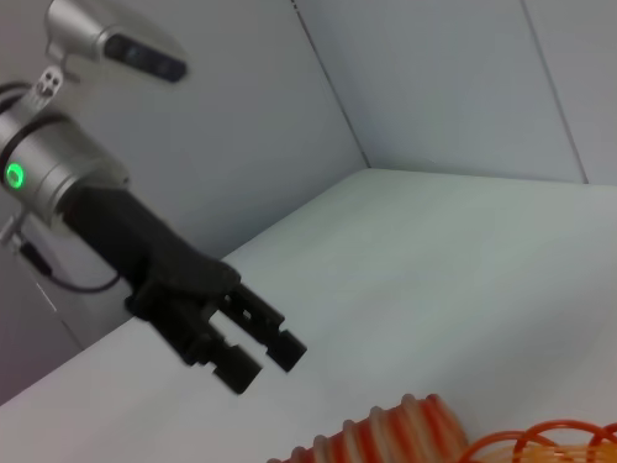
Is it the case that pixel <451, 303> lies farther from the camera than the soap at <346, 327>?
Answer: Soap not found
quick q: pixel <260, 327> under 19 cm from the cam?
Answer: No
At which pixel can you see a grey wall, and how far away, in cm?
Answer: <436, 26>, 70.4 cm
